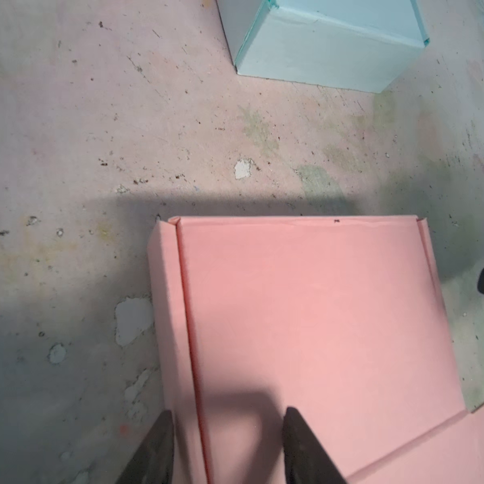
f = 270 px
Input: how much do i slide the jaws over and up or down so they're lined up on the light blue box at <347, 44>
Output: The move is 8.3 centimeters to the right and 12.8 centimeters up.
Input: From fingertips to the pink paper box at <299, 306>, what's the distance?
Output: Roughly 5.0 centimeters.
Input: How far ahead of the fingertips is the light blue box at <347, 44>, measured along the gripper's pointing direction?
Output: Looks like 15.8 centimeters.
